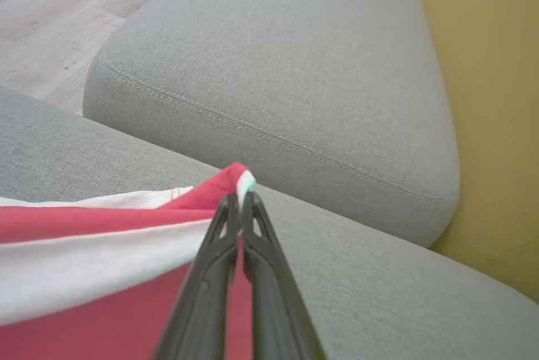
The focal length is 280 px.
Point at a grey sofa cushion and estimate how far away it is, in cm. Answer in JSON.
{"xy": [267, 70], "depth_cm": 36.8}
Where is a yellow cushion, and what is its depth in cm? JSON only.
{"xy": [511, 1], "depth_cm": 45.5}
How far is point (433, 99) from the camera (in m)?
0.437
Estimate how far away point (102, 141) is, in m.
0.247
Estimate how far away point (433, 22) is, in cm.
70.5
